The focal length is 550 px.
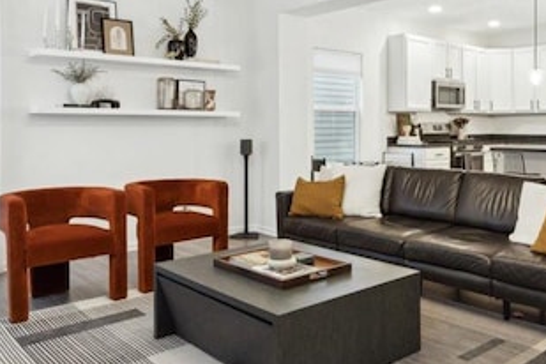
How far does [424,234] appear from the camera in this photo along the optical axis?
3.75 m

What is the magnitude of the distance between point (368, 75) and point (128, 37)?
328 cm

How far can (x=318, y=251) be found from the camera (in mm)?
3364

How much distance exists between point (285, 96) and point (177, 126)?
1.14 meters

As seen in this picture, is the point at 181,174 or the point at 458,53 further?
the point at 458,53

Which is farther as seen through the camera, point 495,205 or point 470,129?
point 470,129

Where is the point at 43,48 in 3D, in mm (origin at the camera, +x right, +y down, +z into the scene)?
(-1881, -1117, 4753)

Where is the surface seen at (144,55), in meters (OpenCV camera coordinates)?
(-1.21, -1.22, 5.39)

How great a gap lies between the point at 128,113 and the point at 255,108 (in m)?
1.50

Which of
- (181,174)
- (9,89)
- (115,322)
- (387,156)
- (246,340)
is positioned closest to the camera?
(246,340)

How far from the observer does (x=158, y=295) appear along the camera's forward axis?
10.4 ft

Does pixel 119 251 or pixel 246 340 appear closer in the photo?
pixel 246 340

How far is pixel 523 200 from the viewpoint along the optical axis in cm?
351

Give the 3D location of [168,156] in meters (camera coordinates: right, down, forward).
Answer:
(-1.02, -0.27, 5.66)

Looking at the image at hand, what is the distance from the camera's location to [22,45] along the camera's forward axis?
188 inches

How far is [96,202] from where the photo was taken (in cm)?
402

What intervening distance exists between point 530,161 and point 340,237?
10.8 feet

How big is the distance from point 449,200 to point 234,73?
2.94 meters

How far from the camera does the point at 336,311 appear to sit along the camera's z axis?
2471mm

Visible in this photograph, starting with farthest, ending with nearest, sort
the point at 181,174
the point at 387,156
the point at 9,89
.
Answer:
the point at 387,156 → the point at 181,174 → the point at 9,89

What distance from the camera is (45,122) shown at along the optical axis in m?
4.93

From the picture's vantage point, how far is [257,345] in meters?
2.52

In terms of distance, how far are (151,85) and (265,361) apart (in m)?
3.66
